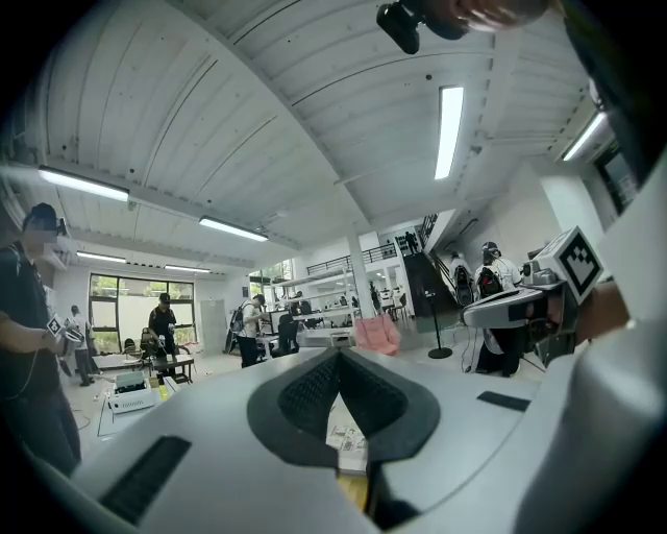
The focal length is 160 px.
Q: In the actual world, the spot at pixel (357,124) is how far from the spot at pixel (345,232)? A rough figure will do. Tell me briefly.
A: roughly 2.4 metres
Q: which is deeper the spot at pixel (200,282) or the spot at pixel (401,153)
Tell me briefly.
A: The farther one is the spot at pixel (200,282).
Q: Let me know the depth of the spot at pixel (345,232). A rough figure will do. Tell me briefly.
A: The camera is 3.5 metres from the spot at pixel (345,232).
Q: farther from camera: the spot at pixel (431,150) than the spot at pixel (413,191)?
A: nope
Q: Can you measure the spot at pixel (200,282) to the spot at pixel (431,150)? A rough figure will do. Tell me briefly.
A: Best guess: 6.6 metres.
Q: What is the distance between the spot at pixel (401,153) and the spot at pixel (217,185), measured point to point? A rough figure will do. Tell me briefly.
A: They're about 2.4 metres apart.
